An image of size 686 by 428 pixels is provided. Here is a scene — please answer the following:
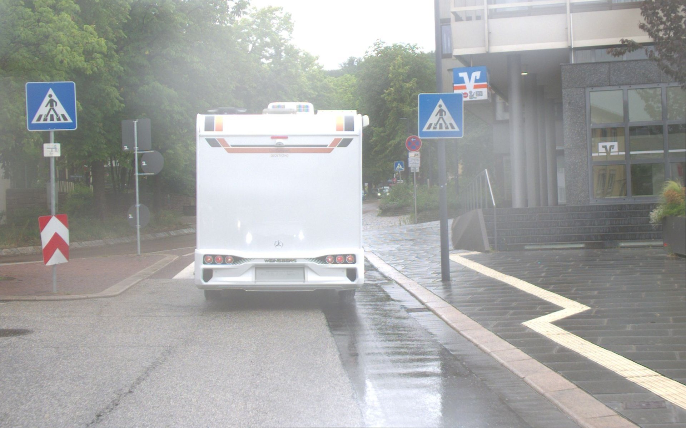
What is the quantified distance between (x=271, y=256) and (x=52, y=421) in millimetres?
7629

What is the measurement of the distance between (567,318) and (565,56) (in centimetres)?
2666

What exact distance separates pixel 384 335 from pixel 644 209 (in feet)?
44.1

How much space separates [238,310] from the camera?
15886mm

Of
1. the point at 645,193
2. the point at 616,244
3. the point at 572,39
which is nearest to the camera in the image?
the point at 616,244

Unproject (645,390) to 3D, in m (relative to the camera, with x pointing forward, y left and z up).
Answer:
(9.20, -2.29, -1.35)

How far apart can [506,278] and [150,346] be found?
8963 mm

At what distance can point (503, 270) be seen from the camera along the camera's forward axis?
71.4 ft

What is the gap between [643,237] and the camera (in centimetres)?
2609

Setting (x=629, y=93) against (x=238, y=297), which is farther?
(x=629, y=93)

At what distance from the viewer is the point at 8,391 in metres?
9.66

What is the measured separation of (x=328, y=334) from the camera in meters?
13.6

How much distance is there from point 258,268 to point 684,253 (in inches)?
405

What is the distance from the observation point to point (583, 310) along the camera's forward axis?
49.1 ft

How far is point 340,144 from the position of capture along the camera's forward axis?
52.1 feet

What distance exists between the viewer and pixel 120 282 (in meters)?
21.2

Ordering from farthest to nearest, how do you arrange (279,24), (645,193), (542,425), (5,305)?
(279,24), (645,193), (5,305), (542,425)

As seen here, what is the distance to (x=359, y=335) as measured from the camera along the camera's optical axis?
15.9 metres

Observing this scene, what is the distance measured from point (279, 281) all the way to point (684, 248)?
10.1m

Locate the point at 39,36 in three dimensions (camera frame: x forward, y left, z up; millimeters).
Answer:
(20404, 5025, 2879)

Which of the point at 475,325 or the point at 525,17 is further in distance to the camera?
the point at 525,17

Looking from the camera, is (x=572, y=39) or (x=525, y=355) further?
(x=572, y=39)

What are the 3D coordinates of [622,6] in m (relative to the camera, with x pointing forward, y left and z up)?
(37.74, -8.69, 6.22)
